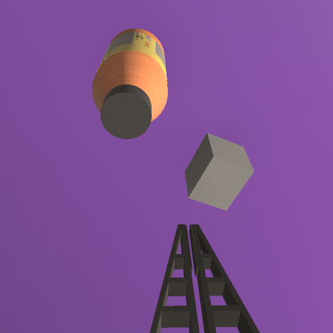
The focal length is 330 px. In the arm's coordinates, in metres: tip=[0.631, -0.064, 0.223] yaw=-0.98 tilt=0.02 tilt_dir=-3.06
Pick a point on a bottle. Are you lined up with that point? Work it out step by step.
Bottle: pixel (130, 83)
Spot straight below the gripper: (168, 62)
Gap right in the picture ≈ -0.027 m
Gap up in the picture ≈ 0.018 m, ignoring height (the point only appears below the landing spot because of the viewpoint)
Picture right, in the arm's axes = (cos(yaw), sin(yaw)) = (cos(-0.98), sin(-0.98)) = (0.557, -0.830)
Picture up, in the arm's axes = (-sin(yaw), cos(yaw)) = (0.830, 0.557)
Move = gap right * picture right + gap up * picture up = -0.027 * (0.557, -0.830) + 0.018 * (0.830, 0.557) = (0.000, 0.032) m
New position = tip + move = (0.631, -0.064) + (0.000, 0.032) = (0.631, -0.032) m
Distance to move = sqrt(0.000^2 + 0.032^2) = 0.032 m
Lined up (within 0.02 m)? 0.032 >= 0.02, so no
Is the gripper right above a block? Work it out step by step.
Block: pixel (217, 172)
Spot straight below the gripper: (168, 62)
Gap right in the picture ≈ 0.047 m
Gap up in the picture ≈ -0.088 m
Picture right, in the arm's axes = (cos(yaw), sin(yaw)) = (cos(-0.98), sin(-0.98)) = (0.557, -0.830)
Picture up, in the arm's axes = (-sin(yaw), cos(yaw)) = (0.830, 0.557)
Move = gap right * picture right + gap up * picture up = 0.047 * (0.557, -0.830) + (-0.088) * (0.830, 0.557) = (-0.047, -0.088) m
New position = tip + move = (0.631, -0.064) + (-0.047, -0.088) = (0.584, -0.152) m
Distance to move = sqrt((-0.047)^2 + (-0.088)^2) = 0.100 m
Lined up (within 0.02 m)? 0.100 >= 0.02, so no
